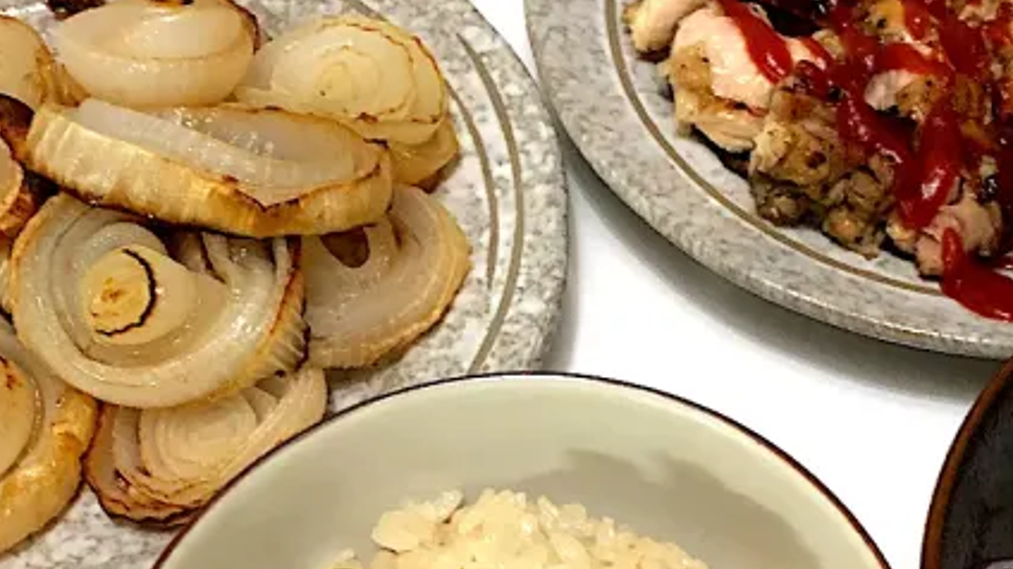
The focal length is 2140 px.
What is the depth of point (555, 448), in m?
0.356
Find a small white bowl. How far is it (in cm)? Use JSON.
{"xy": [612, 484], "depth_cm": 36.0}
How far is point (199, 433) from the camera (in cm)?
37.6
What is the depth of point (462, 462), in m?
0.357
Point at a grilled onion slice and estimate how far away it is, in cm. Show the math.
Pixel: (211, 168)
Opposite edges: (25, 144), (388, 187)
Apparent size = sqrt((388 - 25)^2 + (187 - 144)^2) = 366 px
Physical size: about 6.5 cm
Distance = focal length * physical size / apparent size = 2140 * 6.5 / 366 = 38.0 cm
